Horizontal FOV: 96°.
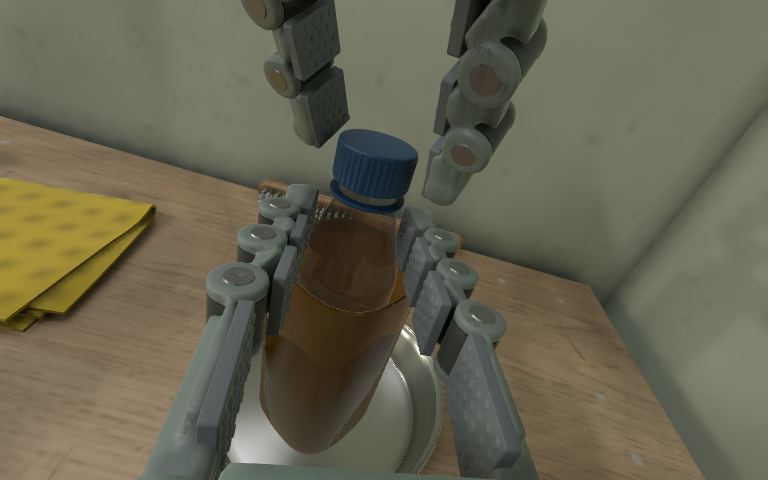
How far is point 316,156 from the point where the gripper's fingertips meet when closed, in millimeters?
331

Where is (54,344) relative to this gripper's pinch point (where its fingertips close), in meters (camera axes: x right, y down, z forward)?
(-0.209, 0.071, 0.084)

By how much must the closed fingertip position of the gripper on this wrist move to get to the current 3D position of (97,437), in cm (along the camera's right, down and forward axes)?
(-15.0, 11.2, 4.8)

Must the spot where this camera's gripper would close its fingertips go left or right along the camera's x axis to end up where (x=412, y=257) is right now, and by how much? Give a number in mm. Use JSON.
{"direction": "right", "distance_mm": 22}

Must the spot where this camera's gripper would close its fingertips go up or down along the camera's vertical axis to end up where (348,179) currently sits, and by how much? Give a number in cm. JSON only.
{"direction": "up", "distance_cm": 2.1}

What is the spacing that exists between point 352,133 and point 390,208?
0.108ft

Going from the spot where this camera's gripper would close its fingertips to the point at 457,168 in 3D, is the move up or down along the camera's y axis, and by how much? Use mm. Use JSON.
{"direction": "up", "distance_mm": 21}

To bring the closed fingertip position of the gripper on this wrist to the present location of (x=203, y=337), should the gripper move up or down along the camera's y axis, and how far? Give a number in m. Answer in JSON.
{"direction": "down", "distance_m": 0.023}

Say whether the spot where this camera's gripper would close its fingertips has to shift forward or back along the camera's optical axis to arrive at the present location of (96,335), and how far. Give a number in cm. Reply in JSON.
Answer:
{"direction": "forward", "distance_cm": 9.7}

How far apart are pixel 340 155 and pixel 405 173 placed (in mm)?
25

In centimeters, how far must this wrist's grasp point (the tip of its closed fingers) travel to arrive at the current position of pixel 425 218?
3.1

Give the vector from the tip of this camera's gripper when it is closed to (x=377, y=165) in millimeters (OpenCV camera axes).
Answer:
(9, -25, -25)

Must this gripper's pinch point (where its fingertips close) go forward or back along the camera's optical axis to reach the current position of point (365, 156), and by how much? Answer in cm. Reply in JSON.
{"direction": "back", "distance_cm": 2.6}

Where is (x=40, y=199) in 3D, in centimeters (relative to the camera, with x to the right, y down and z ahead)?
(-32.3, -3.8, 32.9)

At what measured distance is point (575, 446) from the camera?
0.883 feet

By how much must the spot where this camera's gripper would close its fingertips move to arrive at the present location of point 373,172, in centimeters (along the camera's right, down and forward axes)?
(0.7, -2.3, -2.3)

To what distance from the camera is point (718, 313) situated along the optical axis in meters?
0.353

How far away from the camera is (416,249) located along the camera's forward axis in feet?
0.438

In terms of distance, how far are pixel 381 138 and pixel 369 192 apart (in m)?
0.026

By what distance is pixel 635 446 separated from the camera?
0.283m
